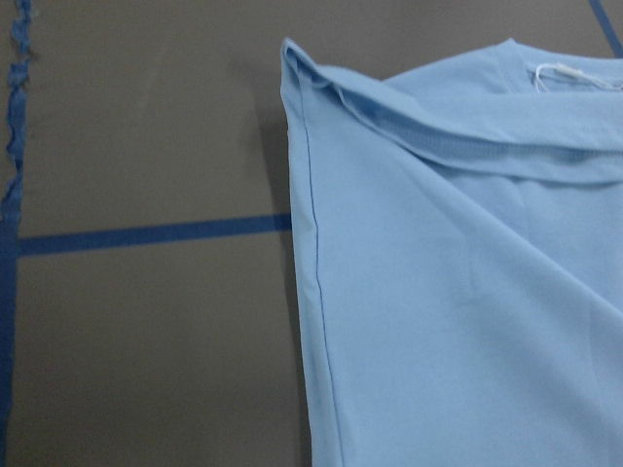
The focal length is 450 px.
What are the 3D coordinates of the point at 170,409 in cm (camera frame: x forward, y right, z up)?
(19.8, -6.2, -7.6)

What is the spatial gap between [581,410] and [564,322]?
0.044 m

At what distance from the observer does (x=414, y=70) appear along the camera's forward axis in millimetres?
272

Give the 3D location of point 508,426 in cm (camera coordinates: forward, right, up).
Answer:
(22.0, 9.6, -9.3)

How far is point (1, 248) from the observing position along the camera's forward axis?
20.4 centimetres

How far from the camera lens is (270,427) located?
0.202 meters

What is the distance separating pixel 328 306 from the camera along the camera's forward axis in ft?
0.721

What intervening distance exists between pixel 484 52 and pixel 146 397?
0.276 meters

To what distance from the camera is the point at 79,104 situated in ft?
0.756

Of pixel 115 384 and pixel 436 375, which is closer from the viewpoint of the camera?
pixel 115 384

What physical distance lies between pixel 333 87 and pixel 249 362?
15.4cm

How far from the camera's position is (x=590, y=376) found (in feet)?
0.760

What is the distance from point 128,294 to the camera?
20.8 centimetres

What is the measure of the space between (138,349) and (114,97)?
12.9 cm

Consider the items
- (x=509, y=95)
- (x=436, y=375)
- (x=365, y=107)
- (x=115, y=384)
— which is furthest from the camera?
(x=509, y=95)

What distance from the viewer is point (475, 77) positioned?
279 mm

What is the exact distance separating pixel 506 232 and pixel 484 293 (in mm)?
36

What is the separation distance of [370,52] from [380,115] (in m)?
0.046

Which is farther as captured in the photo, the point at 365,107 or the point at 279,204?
the point at 365,107

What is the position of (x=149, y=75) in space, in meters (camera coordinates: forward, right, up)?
(0.242, -0.087, 0.086)

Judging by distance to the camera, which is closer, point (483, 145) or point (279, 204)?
point (279, 204)

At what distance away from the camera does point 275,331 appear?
0.214 m

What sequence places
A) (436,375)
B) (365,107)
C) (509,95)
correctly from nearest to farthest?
(436,375) < (365,107) < (509,95)
